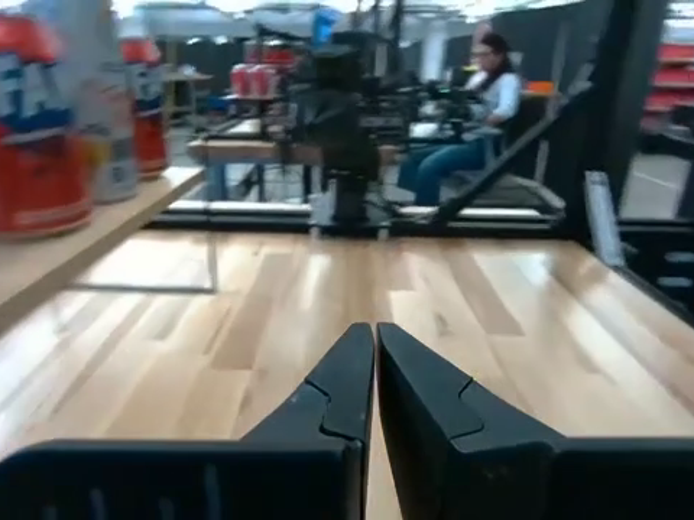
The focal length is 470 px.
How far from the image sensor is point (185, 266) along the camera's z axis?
62.3cm

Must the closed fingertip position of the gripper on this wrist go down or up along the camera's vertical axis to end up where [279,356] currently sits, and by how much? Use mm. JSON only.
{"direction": "down", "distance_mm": 69}

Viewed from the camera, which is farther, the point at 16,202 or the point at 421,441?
the point at 16,202

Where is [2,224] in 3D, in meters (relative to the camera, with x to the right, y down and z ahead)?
(-0.198, -0.020, 0.261)

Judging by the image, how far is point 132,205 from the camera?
35.3cm

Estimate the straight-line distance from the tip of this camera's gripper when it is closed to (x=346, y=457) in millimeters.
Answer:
74

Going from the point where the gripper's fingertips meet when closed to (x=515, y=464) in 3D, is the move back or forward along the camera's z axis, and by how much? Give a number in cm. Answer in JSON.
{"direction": "back", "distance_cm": 6.8}

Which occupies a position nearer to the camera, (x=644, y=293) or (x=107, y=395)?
(x=107, y=395)

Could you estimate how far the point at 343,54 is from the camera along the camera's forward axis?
0.556 m

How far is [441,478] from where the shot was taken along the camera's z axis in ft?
0.201

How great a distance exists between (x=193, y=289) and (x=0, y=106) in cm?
33.8

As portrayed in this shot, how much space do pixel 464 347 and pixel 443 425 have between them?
411mm

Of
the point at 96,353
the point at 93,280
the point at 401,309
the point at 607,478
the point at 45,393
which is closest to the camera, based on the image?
the point at 607,478

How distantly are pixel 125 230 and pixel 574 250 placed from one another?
64.1cm

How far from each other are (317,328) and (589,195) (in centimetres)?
49.3

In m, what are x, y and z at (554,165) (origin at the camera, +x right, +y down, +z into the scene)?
(0.340, -0.155, 0.776)

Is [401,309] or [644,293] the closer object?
[401,309]

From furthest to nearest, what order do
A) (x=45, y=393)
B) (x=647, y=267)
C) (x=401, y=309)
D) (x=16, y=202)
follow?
(x=647, y=267) > (x=401, y=309) > (x=45, y=393) > (x=16, y=202)

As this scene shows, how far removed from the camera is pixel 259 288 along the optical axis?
0.567 meters

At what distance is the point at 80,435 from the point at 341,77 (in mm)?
459

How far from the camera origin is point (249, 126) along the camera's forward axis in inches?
82.28

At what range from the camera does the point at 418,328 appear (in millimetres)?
486

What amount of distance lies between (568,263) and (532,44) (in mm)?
4330

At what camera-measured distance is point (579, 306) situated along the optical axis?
0.542 m

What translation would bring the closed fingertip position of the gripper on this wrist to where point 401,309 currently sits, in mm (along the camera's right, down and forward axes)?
(53, 35, 414)

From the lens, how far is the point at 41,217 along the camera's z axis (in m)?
0.268

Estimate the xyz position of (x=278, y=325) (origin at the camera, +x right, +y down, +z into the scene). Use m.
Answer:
(-0.071, 0.068, 0.484)
